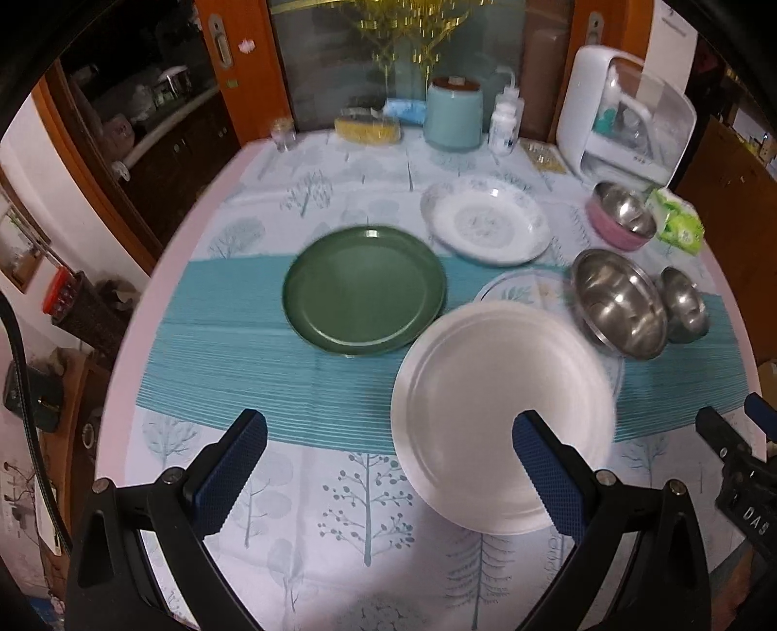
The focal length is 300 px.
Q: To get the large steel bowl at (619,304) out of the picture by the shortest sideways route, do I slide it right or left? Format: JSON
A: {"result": "right"}
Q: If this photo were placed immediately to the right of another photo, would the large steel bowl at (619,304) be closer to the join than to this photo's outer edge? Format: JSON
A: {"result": "no"}
